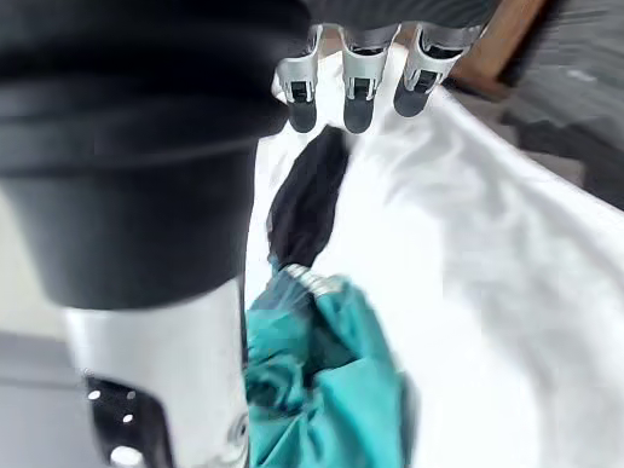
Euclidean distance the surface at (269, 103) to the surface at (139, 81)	2.1cm.
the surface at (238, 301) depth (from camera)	9.5cm.
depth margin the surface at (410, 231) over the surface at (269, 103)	26.1cm.
